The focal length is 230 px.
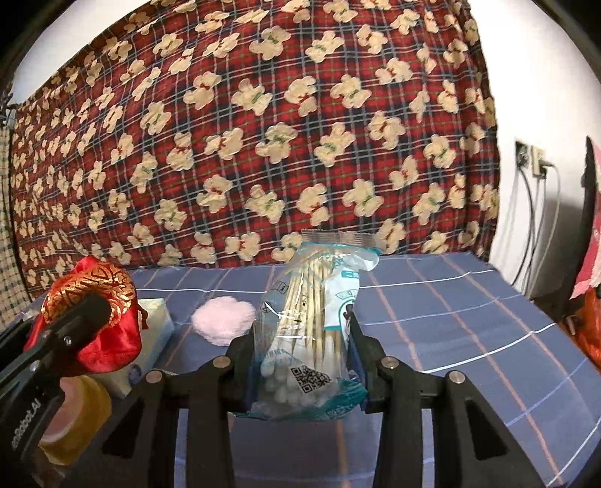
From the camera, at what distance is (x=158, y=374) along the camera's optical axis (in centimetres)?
6.4

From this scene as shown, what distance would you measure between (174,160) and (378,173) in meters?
0.39

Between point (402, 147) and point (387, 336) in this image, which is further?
point (402, 147)

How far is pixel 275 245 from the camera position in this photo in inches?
18.10

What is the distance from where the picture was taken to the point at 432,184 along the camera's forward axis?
0.40m

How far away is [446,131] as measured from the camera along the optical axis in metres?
0.36

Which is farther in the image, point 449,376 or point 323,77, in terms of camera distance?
point 323,77

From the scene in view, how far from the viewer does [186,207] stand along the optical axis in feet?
1.34

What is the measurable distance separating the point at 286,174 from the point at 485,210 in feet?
1.42

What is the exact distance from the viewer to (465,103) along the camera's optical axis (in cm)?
31.4

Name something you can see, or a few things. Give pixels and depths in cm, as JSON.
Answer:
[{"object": "blue-checked tabletop", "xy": [450, 300], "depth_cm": 29.2}]

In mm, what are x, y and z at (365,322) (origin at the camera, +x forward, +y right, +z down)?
(274, 77, 80)

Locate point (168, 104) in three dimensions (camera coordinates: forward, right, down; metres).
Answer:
(0.313, -0.258, -0.295)

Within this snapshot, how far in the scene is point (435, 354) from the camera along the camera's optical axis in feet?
0.67

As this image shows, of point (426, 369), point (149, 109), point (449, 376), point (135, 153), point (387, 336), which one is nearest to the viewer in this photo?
point (449, 376)

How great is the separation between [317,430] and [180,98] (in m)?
0.53

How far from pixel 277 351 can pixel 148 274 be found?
0.49 m

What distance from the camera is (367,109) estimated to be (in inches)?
13.83
